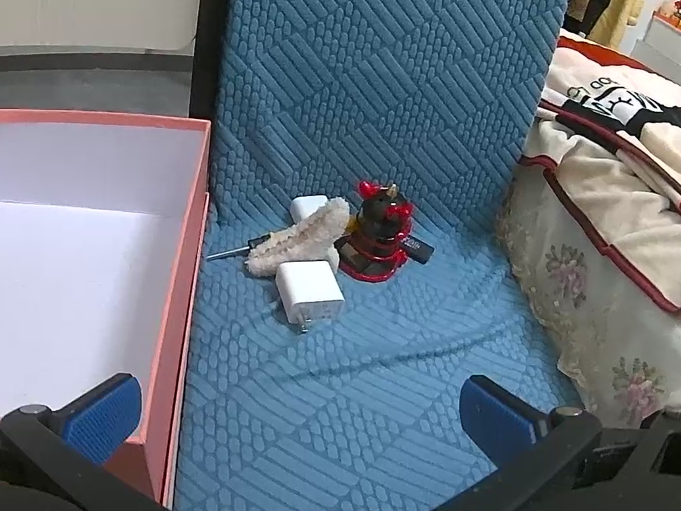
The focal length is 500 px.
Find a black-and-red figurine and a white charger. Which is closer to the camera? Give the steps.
Black-and-red figurine: pixel (369, 250), depth: about 50.0 cm
White charger: pixel (307, 286), depth: about 44.1 cm
Comparison: 44.1 < 50.0
Answer: white charger
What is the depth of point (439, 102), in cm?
49.8
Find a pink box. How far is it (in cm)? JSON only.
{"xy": [23, 259], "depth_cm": 43.8}
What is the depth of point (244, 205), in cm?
52.9
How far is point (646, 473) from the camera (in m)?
0.06
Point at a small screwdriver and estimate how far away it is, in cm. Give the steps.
Pixel: (242, 250)
Edge pixels: (210, 260), (268, 239)
Size in the image = sqrt((268 - 210)^2 + (260 - 239)^2) = 62 px
True size: about 6.2 cm
Distance = focal length * true size / size in the image = 500 * 6.2 / 62 = 50.0 cm
